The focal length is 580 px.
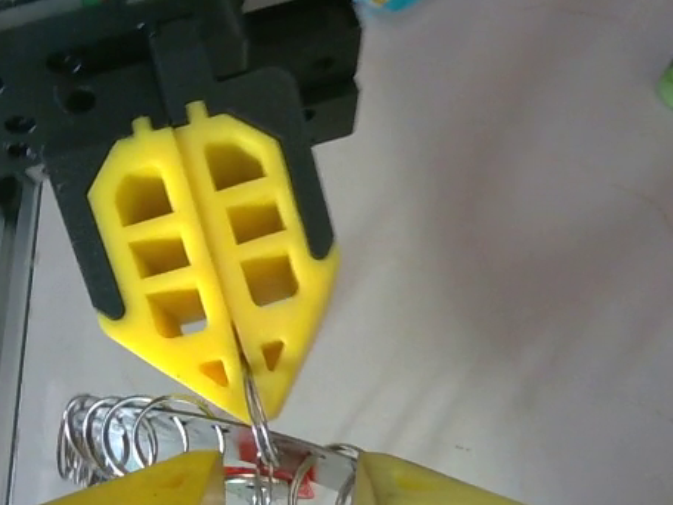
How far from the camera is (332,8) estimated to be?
0.143 metres

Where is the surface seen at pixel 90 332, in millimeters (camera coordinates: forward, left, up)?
(317, 140, -46)

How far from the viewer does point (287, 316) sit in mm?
116

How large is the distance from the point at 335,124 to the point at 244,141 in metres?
0.059

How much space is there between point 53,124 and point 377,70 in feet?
1.219

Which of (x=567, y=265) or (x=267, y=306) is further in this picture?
(x=567, y=265)

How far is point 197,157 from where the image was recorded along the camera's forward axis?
11.3cm

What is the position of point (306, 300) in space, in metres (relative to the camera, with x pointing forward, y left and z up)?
(0.117, 0.006, -0.010)

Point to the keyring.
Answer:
[130,428]

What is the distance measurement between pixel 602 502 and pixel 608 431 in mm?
38

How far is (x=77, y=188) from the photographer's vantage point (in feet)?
0.362

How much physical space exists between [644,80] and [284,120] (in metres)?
0.462

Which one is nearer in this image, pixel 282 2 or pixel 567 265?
pixel 282 2

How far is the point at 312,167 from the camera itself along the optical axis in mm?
118

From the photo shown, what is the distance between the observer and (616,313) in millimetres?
359

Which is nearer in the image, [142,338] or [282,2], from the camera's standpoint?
[142,338]

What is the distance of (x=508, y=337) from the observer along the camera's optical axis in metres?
0.342

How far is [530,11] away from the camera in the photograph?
529mm
